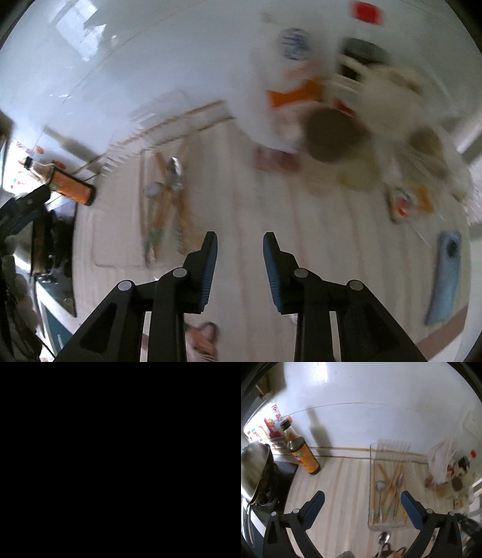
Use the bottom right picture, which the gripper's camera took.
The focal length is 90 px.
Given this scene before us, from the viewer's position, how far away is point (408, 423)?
0.235m

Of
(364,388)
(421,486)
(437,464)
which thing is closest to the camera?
(364,388)

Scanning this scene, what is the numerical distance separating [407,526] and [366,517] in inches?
5.79

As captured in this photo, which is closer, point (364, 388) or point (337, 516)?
point (364, 388)

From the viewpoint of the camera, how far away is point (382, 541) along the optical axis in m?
0.214

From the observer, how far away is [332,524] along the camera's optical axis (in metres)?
0.243

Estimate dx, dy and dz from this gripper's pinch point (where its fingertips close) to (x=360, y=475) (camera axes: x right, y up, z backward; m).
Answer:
(-0.009, -0.007, -0.214)

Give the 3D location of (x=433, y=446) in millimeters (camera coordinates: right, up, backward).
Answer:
(285, 70, -285)

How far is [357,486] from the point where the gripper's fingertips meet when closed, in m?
0.196

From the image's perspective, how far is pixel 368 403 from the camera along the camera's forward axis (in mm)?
201

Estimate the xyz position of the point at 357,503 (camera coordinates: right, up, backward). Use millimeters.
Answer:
(-18, -131, -288)

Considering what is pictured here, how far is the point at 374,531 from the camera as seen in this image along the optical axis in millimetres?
234

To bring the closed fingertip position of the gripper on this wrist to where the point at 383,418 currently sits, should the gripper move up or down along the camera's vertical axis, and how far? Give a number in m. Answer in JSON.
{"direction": "up", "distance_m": 0.164}

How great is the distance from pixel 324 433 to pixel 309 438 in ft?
0.267

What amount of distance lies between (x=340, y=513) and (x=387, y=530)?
0.163m

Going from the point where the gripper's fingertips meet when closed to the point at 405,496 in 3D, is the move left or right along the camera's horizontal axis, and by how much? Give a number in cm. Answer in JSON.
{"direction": "right", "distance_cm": 4.9}

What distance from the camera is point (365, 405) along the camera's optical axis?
0.207m

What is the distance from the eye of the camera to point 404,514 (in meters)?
0.260

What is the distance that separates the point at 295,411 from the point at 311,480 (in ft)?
0.887

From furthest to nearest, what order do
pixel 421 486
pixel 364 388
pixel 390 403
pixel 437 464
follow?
pixel 421 486 > pixel 437 464 > pixel 390 403 > pixel 364 388

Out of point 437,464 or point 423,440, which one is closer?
point 437,464

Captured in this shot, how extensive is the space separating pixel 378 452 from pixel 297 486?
1.194ft

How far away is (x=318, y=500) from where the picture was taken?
3.39 inches

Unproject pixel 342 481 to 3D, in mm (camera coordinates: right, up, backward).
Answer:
(-72, -63, -330)

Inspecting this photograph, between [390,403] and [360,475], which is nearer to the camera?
[390,403]

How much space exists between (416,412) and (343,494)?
0.347 metres

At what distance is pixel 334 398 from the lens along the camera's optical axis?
0.191 m
